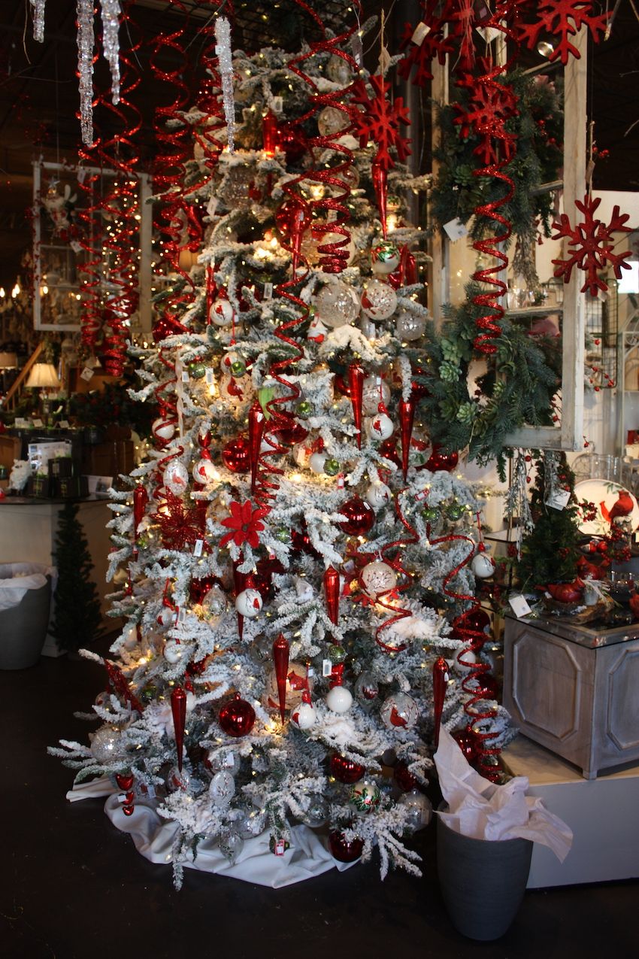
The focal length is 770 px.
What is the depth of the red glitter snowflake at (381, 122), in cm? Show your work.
Endpoints: (362, 81), (388, 169)
Actual size ≈ 33.1 cm
Size in pixels = √((388 - 362)² + (169 - 81)²) = 92 px
Distance from the camera = focal length · actual size / size in pixels = 770 · 33.1 / 92 = 277.0 cm
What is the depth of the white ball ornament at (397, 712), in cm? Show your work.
Endpoints: (380, 710), (418, 710)
Actual size ≈ 13.8 cm
Size in pixels = 418 - 380 = 38 px
Distance from the camera = focal length · actual size / size in pixels = 770 · 13.8 / 38 = 279.6 cm
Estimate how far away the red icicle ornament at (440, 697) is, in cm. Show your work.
Endpoints: (437, 658), (437, 745)
Actual size ≈ 30.9 cm
Size in pixels = 745 - 658 = 87 px
Distance from the camera = focal length · actual size / size in pixels = 770 · 30.9 / 87 = 273.5 cm
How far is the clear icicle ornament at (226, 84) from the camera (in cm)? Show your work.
Endpoints: (221, 16), (229, 151)
Actual size ≈ 31.2 cm
Size in pixels = √((229 - 221)² + (151 - 16)²) = 135 px
Distance from the camera = focal length · actual size / size in pixels = 770 · 31.2 / 135 = 178.0 cm
